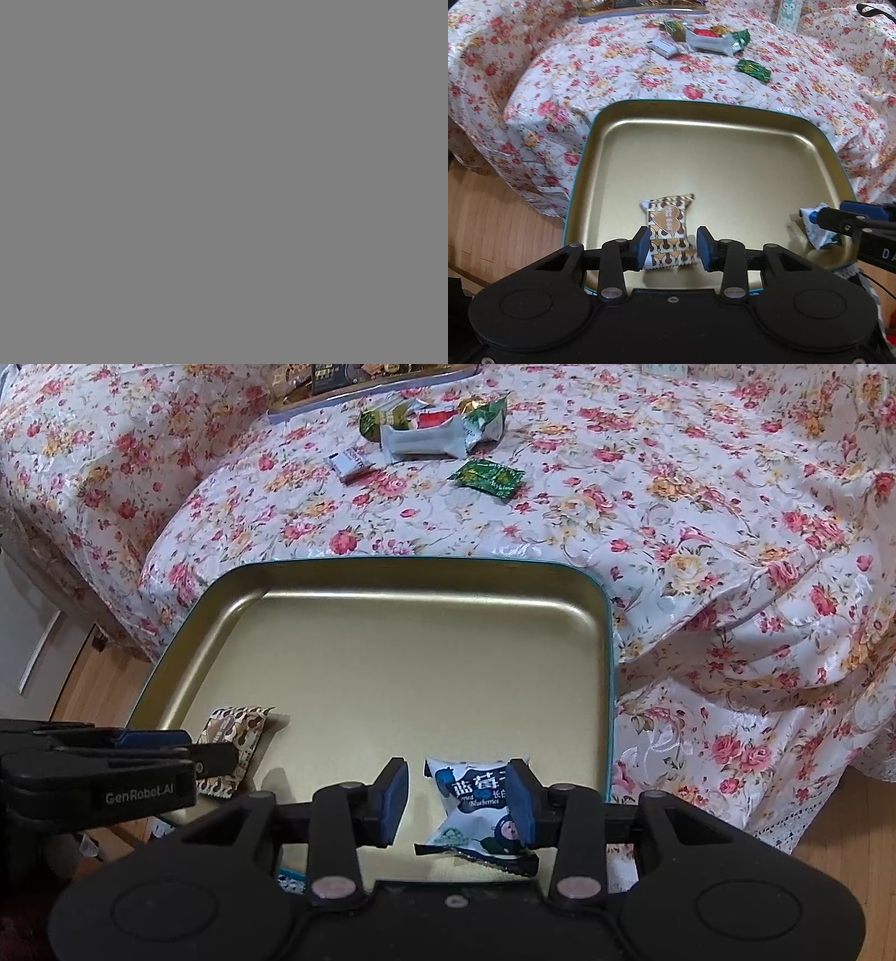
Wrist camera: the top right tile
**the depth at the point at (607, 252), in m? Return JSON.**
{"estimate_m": 0.087}

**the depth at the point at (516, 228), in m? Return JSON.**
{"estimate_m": 0.697}

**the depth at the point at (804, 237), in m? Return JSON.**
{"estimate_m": 0.197}

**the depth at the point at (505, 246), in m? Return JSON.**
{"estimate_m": 0.658}

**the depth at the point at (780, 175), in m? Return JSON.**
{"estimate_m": 0.234}

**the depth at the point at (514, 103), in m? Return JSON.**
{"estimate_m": 0.234}

